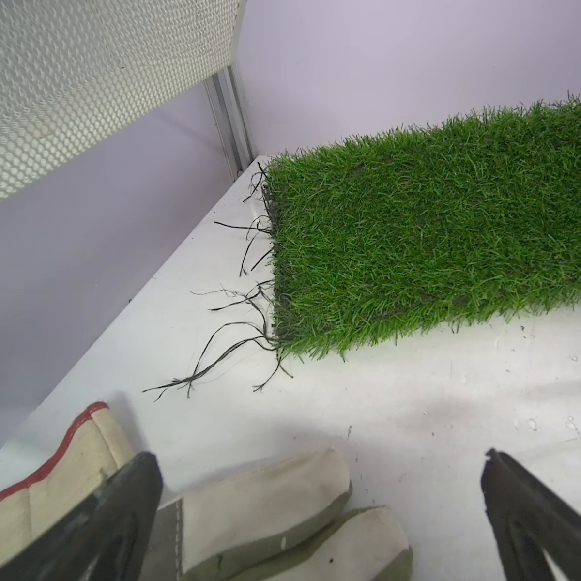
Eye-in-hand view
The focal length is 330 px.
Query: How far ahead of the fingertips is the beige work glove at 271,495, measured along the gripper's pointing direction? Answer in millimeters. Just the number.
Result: 24
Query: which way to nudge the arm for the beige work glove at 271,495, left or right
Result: left
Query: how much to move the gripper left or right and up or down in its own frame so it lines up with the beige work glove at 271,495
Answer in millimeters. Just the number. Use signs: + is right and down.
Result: (-25, 50)
